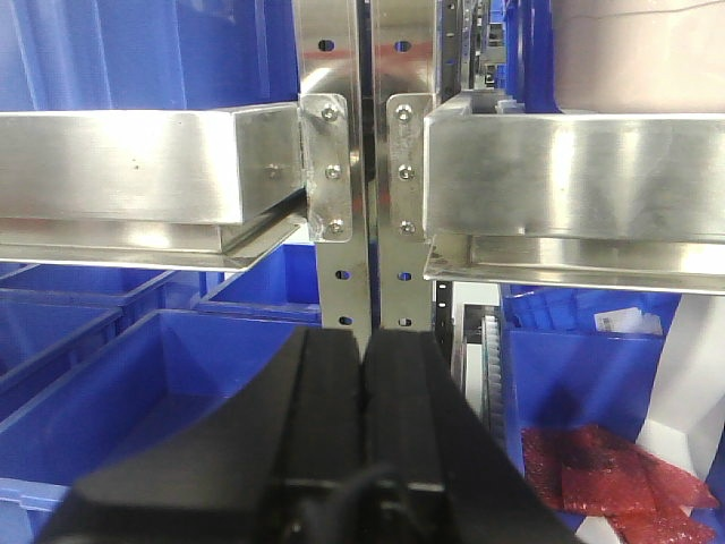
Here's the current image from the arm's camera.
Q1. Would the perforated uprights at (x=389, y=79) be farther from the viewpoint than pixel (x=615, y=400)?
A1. No

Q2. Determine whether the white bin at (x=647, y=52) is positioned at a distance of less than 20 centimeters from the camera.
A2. No

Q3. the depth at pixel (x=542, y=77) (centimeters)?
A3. 51.9 centimeters

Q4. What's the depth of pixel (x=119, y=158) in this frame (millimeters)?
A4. 332 millimeters

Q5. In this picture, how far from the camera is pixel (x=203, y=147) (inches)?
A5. 12.9 inches

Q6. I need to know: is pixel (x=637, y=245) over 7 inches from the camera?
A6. Yes

